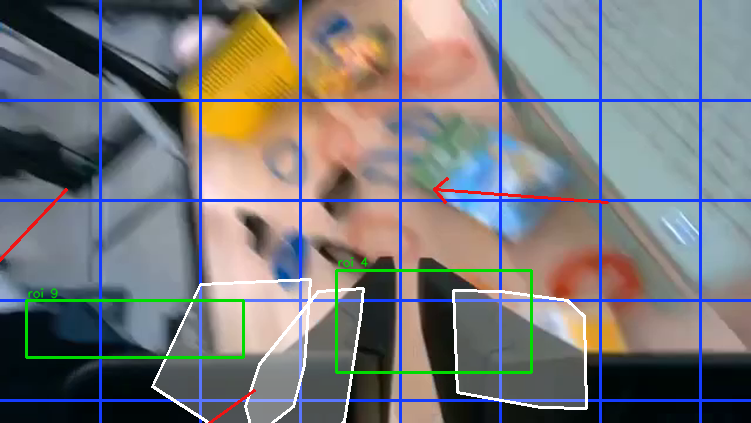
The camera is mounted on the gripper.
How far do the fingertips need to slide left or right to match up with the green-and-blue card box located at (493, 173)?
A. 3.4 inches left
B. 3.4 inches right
B
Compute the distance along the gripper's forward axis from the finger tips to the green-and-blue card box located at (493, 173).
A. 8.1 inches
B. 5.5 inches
A
